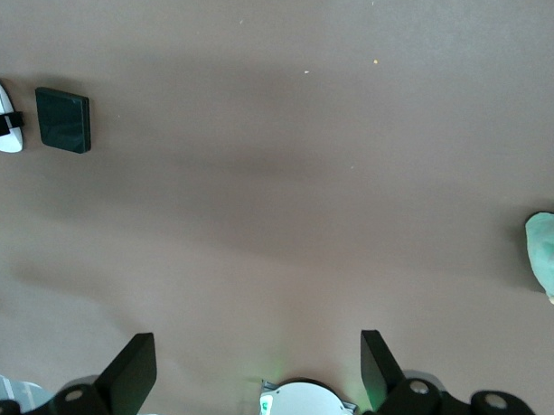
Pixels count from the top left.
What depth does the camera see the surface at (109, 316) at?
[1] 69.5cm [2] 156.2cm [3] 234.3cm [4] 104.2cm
1

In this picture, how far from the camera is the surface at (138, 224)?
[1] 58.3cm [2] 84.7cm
1

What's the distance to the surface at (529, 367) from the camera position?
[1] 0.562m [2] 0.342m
1

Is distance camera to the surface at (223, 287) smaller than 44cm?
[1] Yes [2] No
2

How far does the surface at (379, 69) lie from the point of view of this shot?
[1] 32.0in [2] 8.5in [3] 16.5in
3

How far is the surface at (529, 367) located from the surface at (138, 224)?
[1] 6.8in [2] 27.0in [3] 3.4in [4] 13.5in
2

